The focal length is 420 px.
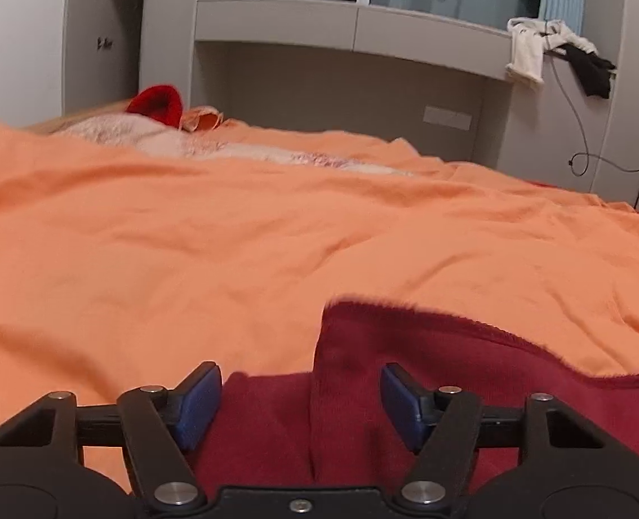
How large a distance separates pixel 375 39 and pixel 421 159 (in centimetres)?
76.1

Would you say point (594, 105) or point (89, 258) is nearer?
point (89, 258)

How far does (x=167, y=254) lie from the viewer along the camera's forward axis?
33.3 cm

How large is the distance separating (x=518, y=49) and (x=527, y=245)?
4.583 feet

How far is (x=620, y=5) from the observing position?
1.258 m

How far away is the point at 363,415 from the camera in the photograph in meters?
0.174

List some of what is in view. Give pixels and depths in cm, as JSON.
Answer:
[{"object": "orange bedsheet", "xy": [127, 248], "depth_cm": 32.6}, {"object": "dark red garment", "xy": [493, 360], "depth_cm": 19.3}]

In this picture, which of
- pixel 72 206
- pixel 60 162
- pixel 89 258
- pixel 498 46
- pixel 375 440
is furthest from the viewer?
pixel 498 46

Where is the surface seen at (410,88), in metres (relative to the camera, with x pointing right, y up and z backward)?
(0.480, 0.896, -2.056)

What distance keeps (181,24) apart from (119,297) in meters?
1.777

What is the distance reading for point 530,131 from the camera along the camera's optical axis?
61.58 inches

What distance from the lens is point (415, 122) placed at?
2.126 metres

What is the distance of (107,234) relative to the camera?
13.54 inches

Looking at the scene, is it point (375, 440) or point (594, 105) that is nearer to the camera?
point (375, 440)

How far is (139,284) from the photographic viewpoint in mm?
280

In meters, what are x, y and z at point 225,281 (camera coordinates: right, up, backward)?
(-0.071, -0.016, -0.311)

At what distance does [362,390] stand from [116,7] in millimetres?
2275

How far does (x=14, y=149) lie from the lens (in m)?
0.444
